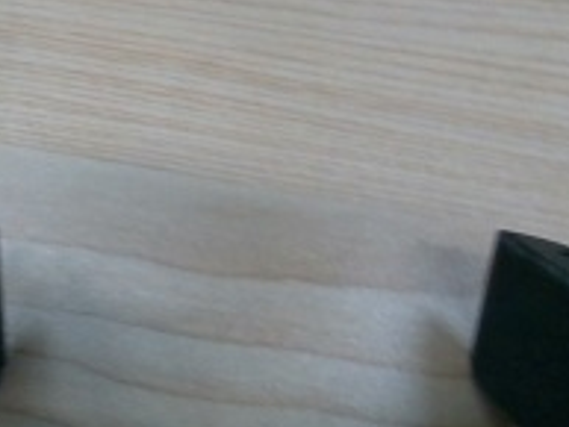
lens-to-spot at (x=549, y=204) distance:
0.126 m
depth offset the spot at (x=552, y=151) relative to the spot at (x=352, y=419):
0.032 m
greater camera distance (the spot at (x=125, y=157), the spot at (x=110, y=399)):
the spot at (x=125, y=157)
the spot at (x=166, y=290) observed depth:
0.106 m
